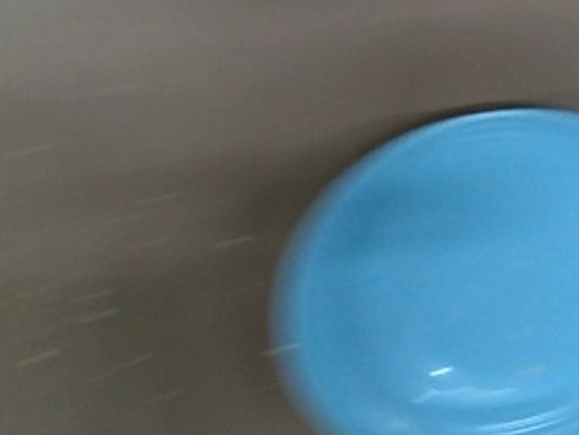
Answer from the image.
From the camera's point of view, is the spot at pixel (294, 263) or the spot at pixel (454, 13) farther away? The spot at pixel (294, 263) lies farther out.
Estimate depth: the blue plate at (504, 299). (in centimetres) 38.2 cm or so.
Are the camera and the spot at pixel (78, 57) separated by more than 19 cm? yes
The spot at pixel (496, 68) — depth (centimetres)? I'd estimate 34.2 cm.
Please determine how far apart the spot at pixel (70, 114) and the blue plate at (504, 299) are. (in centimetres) It's about 21.4 cm.
